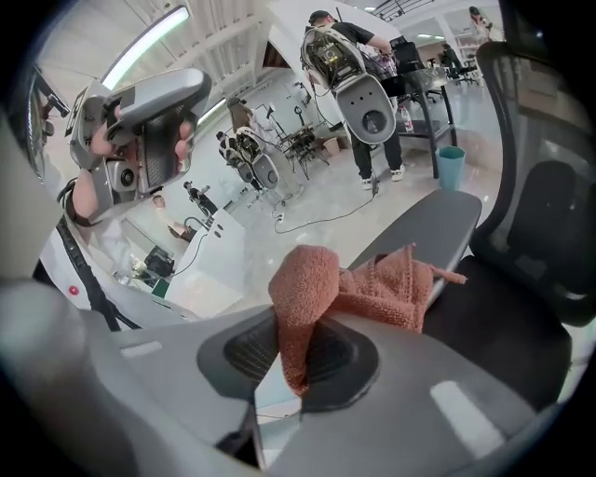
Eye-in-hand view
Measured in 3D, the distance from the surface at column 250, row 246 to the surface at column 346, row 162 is 1.93 meters.
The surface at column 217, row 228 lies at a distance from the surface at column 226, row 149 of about 1.92 meters.
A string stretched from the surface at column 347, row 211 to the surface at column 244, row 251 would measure 1.50 meters.
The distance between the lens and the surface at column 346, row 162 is 1.95 meters.
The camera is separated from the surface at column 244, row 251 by 1.98 meters.
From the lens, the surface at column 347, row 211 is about 1.31 meters away.
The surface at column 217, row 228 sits 1.77 meters from the camera.
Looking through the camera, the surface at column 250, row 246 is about 1.97 meters away.
